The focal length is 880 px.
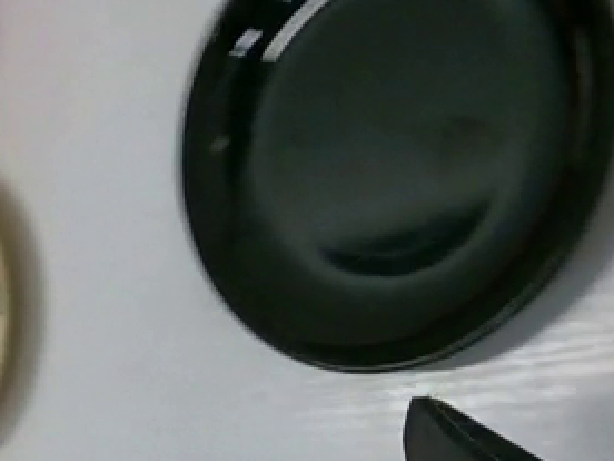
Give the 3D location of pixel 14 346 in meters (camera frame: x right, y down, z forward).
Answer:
(-0.136, 0.053, 0.389)

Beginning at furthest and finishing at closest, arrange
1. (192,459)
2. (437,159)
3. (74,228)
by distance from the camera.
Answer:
(74,228)
(192,459)
(437,159)

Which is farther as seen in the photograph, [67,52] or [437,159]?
[67,52]

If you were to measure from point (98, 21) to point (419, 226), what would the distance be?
0.185 metres

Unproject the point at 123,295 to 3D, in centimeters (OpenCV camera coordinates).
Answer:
(-7.5, 2.6, 35.0)

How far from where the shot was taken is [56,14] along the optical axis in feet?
1.293

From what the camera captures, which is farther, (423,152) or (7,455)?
(7,455)

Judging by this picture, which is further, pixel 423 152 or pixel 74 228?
pixel 74 228

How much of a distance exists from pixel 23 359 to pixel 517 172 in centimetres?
23.9

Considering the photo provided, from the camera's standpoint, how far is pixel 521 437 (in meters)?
0.252

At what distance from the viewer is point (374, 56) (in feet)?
0.942

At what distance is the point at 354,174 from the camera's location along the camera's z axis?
0.287 meters

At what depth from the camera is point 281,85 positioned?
308 millimetres

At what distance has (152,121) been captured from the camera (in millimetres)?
350

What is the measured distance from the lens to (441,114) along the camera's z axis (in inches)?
10.70

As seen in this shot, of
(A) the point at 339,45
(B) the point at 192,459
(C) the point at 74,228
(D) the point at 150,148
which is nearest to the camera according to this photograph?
(A) the point at 339,45

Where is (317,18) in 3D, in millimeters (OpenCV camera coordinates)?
(2, -70, 302)

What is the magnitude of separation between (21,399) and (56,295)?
5.3cm

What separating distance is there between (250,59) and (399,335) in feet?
0.368

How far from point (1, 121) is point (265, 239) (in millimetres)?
183

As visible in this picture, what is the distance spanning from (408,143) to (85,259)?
0.158 meters

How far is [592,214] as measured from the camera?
0.237 m

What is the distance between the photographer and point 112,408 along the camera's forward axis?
1.143ft
